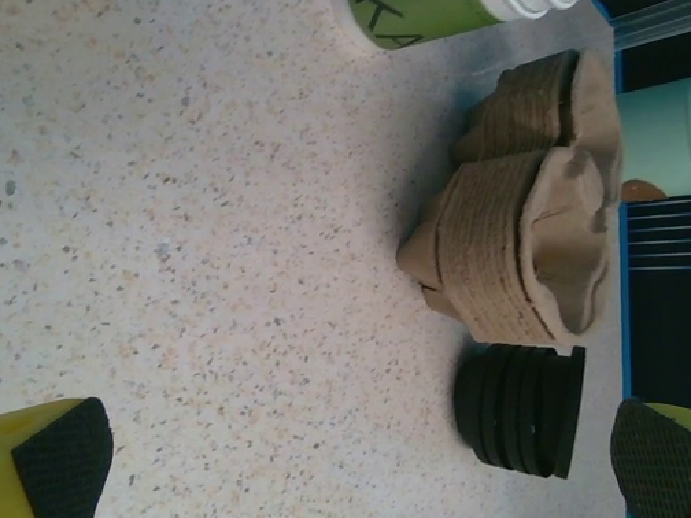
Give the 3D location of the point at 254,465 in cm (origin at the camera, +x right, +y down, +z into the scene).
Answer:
(-4.5, 10.1, 26.7)

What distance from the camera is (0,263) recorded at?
0.191 metres

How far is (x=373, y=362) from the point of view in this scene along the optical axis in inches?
13.17

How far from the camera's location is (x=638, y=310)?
743 mm

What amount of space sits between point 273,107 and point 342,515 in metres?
0.232

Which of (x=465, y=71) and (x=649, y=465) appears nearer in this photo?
(x=649, y=465)

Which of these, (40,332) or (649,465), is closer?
(649,465)

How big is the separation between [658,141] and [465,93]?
0.175 m

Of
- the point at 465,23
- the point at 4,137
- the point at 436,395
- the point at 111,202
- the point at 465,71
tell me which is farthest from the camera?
the point at 465,71

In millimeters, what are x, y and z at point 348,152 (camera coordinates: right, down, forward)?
(2, -66, 327)

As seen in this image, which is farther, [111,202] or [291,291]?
[291,291]

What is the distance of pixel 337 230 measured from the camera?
12.47 inches

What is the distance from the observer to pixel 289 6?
0.295 m

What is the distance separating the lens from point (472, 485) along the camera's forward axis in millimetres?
411

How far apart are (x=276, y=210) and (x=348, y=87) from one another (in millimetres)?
101

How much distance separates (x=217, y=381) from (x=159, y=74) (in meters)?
0.143

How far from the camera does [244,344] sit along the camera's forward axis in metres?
0.266

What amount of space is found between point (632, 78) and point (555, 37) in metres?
0.286

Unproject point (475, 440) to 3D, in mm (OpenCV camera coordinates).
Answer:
(90, 126, 375)

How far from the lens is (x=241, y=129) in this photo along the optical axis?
26.9 cm

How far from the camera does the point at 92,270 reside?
0.214m

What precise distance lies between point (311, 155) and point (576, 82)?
0.176m

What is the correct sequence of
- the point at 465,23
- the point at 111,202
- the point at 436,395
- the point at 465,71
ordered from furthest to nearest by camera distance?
the point at 465,71, the point at 436,395, the point at 465,23, the point at 111,202
